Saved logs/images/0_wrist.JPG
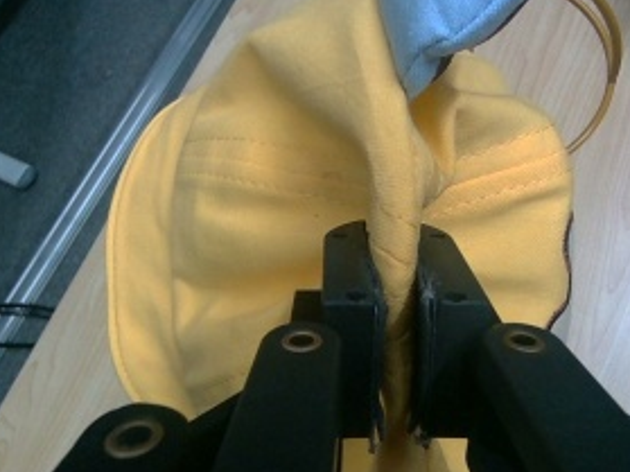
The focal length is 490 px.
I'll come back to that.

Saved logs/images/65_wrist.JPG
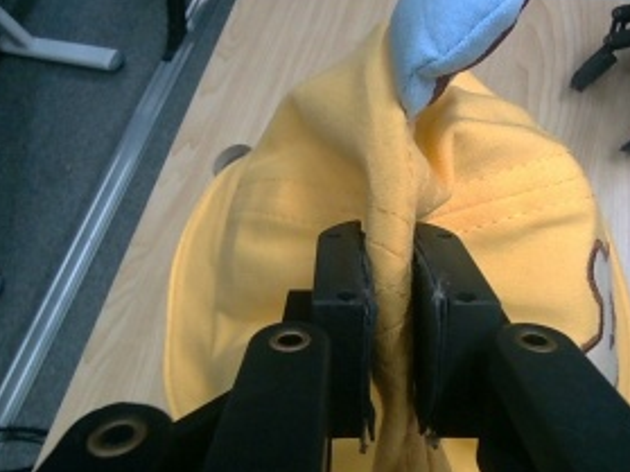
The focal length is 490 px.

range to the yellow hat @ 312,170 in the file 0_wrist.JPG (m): 0.151
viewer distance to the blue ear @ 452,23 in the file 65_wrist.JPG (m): 0.088
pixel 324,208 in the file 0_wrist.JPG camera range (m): 0.152
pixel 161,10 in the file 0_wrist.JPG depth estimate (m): 1.530
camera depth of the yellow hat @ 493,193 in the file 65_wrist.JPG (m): 0.150
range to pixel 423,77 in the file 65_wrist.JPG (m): 0.093
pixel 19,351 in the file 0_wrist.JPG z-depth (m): 1.210
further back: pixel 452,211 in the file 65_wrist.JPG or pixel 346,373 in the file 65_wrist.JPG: pixel 452,211 in the file 65_wrist.JPG
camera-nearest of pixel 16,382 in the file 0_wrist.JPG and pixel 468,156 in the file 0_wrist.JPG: pixel 468,156 in the file 0_wrist.JPG
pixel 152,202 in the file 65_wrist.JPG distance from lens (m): 0.547
